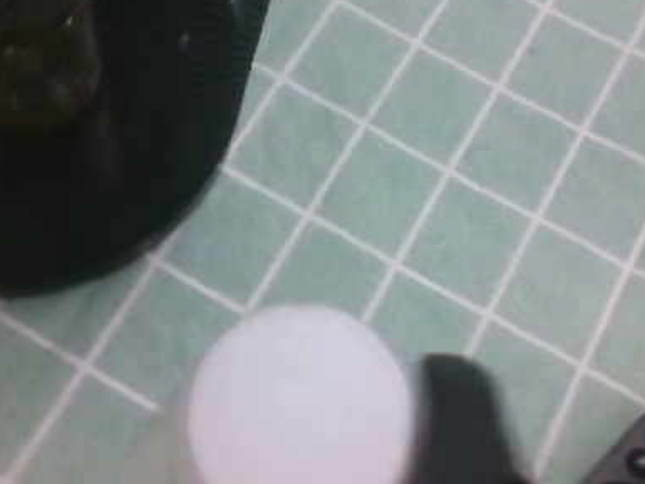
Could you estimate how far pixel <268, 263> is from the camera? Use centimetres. I'd say 38.2 centimetres.
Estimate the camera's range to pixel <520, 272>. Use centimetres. It's 39.1 centimetres away.
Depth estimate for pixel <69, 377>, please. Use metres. Approximately 0.360 metres.
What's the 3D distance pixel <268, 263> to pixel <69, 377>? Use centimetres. Roughly 8.4 centimetres.
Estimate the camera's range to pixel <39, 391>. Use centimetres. Its depth is about 35.7 centimetres.
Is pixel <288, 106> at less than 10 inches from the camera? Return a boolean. false
